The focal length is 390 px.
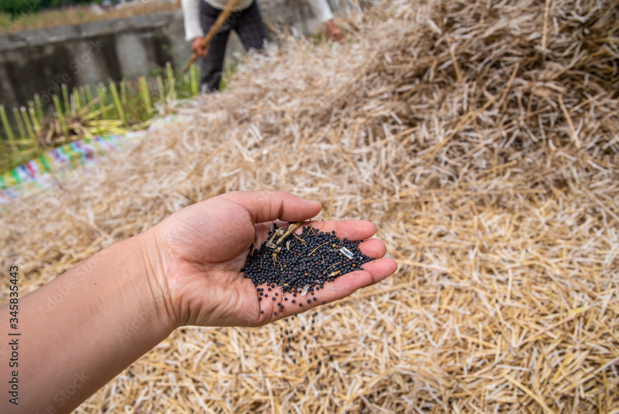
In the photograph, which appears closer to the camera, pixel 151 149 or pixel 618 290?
pixel 618 290

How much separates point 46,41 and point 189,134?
4127 millimetres

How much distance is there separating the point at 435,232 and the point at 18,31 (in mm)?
7453

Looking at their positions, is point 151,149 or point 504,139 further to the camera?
point 151,149

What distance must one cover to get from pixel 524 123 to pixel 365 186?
134 centimetres

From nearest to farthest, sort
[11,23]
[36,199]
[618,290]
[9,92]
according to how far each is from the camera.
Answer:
1. [618,290]
2. [36,199]
3. [9,92]
4. [11,23]

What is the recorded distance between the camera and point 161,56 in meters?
7.31

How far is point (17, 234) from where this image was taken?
147 inches

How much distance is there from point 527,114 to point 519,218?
2.67ft

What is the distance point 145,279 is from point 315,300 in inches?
31.8

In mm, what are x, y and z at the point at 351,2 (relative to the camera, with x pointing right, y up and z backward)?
(463, 2229, -4242)

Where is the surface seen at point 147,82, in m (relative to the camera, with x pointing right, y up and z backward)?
(-3.00, 2.29, -7.17)

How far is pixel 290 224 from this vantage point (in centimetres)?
222

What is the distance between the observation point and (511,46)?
306 cm

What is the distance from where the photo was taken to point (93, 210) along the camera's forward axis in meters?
3.57

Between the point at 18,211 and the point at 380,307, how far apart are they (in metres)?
3.88

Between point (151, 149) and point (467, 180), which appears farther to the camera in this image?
point (151, 149)

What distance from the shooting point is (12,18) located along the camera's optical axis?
8008 millimetres

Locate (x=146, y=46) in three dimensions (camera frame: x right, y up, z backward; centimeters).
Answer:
(-300, 294, -714)

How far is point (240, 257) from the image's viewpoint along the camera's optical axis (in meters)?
2.14

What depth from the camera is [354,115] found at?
337 cm

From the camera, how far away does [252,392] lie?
7.66ft

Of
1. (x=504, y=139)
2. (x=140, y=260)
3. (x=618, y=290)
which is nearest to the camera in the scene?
(x=140, y=260)
